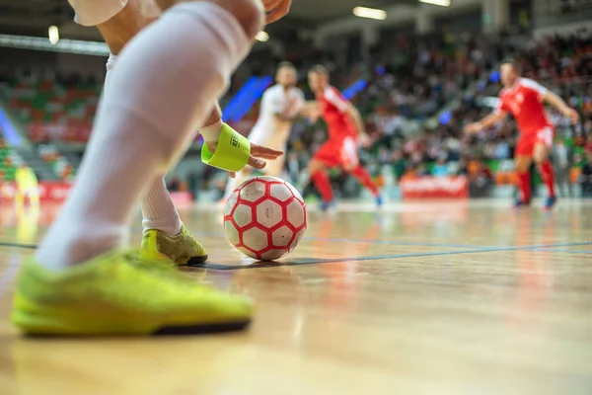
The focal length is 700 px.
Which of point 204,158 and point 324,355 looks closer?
point 324,355

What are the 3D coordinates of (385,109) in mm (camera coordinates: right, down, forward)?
(2251, -2226, 17672)

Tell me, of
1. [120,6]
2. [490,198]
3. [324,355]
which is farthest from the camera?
[490,198]

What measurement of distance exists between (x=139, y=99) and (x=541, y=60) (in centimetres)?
1541

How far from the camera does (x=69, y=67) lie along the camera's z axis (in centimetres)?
2353

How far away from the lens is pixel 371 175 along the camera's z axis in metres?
14.9

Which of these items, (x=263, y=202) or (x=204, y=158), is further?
(x=263, y=202)

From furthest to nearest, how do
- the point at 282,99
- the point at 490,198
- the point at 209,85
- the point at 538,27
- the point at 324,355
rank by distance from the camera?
the point at 538,27, the point at 490,198, the point at 282,99, the point at 209,85, the point at 324,355

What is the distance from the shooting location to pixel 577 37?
49.3 feet

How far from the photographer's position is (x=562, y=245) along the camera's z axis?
8.11ft

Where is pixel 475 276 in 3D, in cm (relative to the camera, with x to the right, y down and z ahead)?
(39, 17, 153)

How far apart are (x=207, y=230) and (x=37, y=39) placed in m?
20.4

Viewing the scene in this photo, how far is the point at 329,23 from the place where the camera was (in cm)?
2238

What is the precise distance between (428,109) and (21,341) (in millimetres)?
16249

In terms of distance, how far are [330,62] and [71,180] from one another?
8.71m

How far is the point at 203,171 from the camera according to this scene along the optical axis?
754 inches

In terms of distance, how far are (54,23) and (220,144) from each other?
20.5 m

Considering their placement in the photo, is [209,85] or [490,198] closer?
[209,85]

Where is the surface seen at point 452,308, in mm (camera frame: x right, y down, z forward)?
(242, 172, 1087)

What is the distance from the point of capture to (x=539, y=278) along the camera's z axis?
1472mm

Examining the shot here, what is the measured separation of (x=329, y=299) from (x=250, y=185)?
0.92 meters

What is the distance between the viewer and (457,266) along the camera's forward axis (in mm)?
1750

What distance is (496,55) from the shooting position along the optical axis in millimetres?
16062
